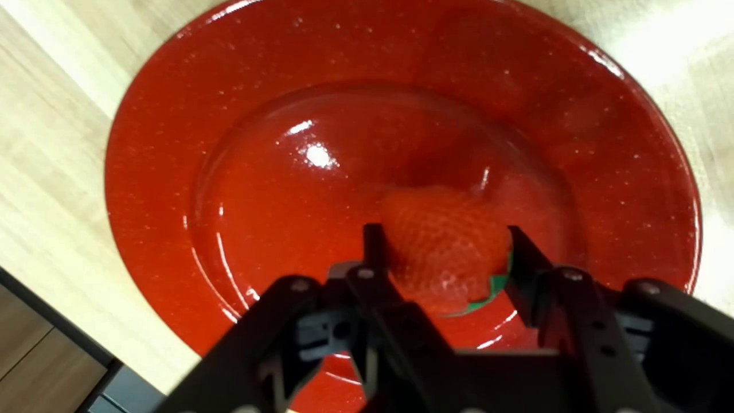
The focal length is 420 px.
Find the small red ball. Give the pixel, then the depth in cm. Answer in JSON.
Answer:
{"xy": [444, 255], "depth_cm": 14.2}

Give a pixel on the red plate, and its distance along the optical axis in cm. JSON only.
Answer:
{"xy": [161, 172], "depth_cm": 19.4}

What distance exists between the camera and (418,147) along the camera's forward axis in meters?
0.178

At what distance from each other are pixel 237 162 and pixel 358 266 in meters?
0.099

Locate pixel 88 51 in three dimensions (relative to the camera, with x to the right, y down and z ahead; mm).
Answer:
(-125, -70, 188)

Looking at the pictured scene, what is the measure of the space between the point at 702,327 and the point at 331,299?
0.092 metres

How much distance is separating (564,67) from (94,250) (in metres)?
0.276

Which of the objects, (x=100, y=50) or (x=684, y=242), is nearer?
(x=684, y=242)

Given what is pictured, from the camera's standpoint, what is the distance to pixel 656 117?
5.33 inches

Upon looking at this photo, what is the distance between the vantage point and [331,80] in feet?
0.527

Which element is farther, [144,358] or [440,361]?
[144,358]

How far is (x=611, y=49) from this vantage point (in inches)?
5.84

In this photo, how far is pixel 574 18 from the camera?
0.477 ft

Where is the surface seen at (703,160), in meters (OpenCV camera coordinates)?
(0.130, -0.018, 0.163)

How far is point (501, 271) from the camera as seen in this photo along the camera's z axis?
146 mm

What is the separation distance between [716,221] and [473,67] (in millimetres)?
125

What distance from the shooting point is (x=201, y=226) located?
0.219 m

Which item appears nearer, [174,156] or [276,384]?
[276,384]

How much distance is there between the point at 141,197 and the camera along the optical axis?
202mm
